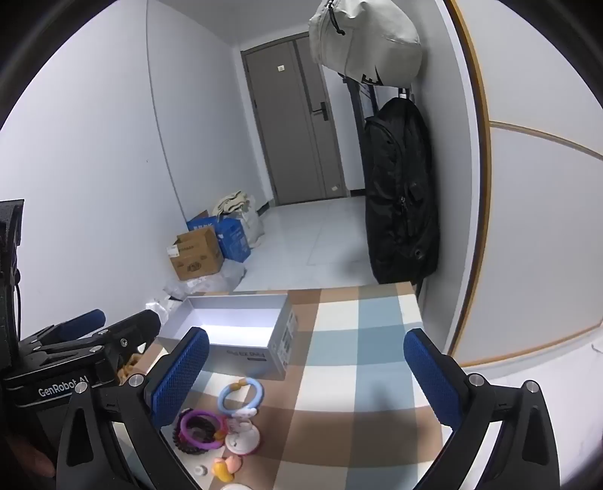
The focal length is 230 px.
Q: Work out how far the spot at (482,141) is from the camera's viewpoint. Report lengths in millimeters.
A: 223 millimeters
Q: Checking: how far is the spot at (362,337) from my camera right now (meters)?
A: 0.284 meters
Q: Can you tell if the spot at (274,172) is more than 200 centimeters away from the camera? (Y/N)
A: Y
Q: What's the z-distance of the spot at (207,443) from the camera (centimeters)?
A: 17.1 centimeters
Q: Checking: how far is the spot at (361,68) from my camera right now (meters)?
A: 0.327 meters
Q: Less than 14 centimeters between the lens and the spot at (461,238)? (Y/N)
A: N
